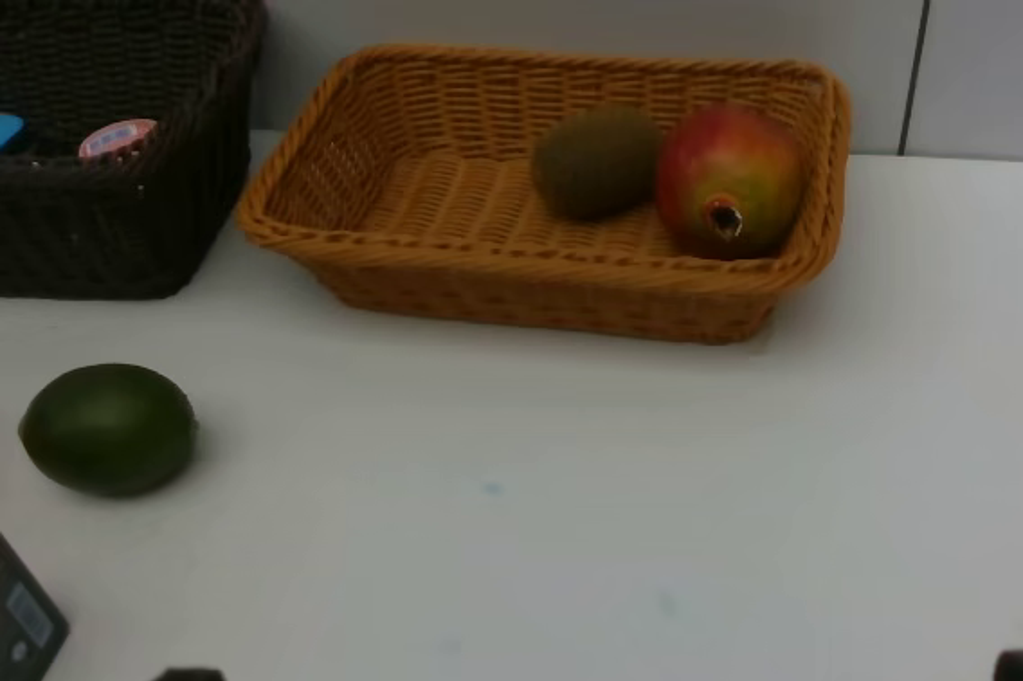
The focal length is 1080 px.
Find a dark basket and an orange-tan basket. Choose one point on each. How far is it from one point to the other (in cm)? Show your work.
Dark basket: at (108, 197), depth ≈ 54.4 cm
Orange-tan basket: at (539, 298), depth ≈ 54.6 cm
Offset in the image plane ≈ 21.9 cm
Depth offset = 54.6 − 54.4 = 0.2 cm
Straight-line distance = √(offset in the image plane² + depth offset²) = √(21.9² + 0.2²) = 21.9 cm
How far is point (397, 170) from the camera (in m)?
0.685
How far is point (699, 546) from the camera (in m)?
0.469
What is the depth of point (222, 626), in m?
0.461
